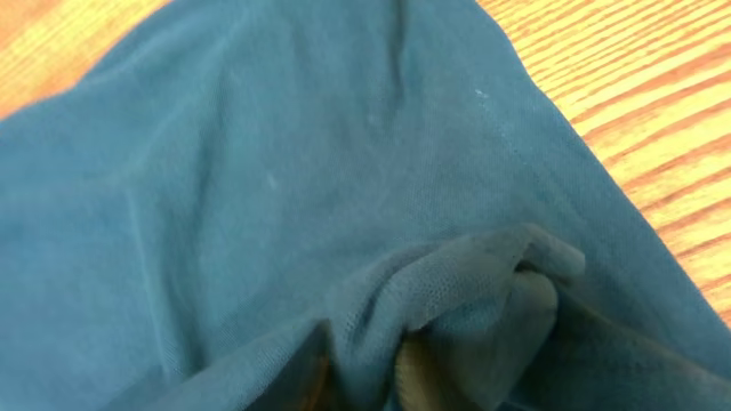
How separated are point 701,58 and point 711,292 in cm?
8.6

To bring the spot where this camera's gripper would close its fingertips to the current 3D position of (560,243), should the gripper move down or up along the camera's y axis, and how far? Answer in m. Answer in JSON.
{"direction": "up", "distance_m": 0.020}

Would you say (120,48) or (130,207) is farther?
(120,48)

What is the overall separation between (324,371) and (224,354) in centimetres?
11.2

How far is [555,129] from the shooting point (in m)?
0.15

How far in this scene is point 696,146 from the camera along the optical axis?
0.434 feet

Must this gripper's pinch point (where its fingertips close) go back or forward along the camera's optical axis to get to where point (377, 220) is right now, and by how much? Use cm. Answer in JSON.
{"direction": "forward", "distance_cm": 6.5}

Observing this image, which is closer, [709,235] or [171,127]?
[709,235]

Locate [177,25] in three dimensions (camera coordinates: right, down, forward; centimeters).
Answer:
(-10.7, -10.4, 21.4)

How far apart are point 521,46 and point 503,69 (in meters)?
0.01

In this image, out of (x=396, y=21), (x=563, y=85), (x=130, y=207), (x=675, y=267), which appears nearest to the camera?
(x=675, y=267)

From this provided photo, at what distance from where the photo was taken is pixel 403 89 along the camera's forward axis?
16.9cm

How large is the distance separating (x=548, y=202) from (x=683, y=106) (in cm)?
6.0

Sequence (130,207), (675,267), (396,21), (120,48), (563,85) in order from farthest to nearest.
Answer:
(120,48), (130,207), (396,21), (563,85), (675,267)

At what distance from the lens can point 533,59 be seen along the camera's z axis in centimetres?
15.7

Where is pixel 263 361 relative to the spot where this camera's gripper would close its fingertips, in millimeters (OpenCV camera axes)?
(-37, 25, 46)

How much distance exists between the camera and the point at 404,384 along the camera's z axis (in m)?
0.07

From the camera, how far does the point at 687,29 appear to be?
14.2 cm

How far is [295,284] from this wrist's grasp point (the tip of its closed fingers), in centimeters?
7.6

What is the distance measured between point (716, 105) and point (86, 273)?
0.30 metres

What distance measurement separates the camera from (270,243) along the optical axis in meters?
0.17

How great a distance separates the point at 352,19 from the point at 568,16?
0.10 metres

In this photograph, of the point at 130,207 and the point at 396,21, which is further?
the point at 130,207

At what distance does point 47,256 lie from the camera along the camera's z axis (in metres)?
0.21

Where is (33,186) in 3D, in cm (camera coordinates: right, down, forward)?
(-20.2, -1.1, 22.6)

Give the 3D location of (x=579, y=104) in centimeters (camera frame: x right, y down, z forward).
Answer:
(8.7, -4.0, 14.7)

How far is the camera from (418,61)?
0.557 ft
